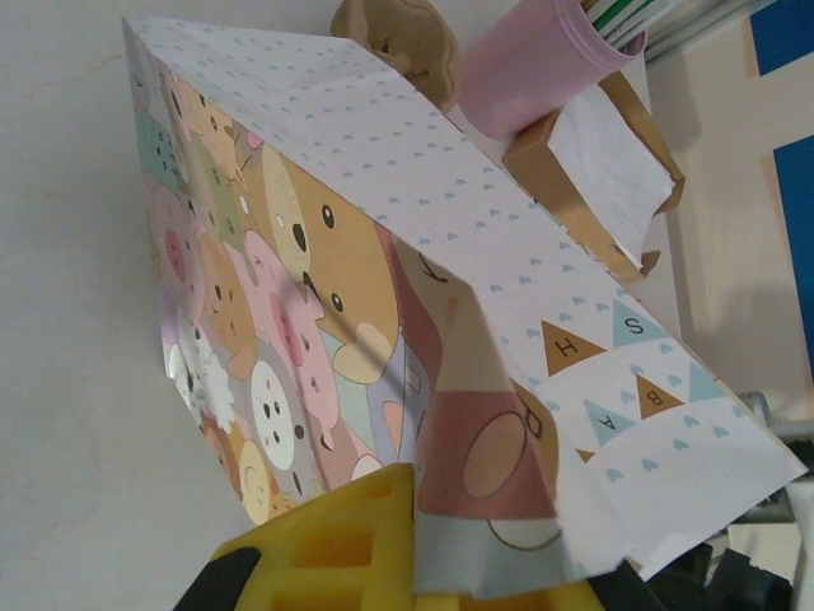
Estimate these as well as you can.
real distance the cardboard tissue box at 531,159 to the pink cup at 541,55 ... 0.109 m
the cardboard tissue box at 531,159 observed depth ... 0.527 m
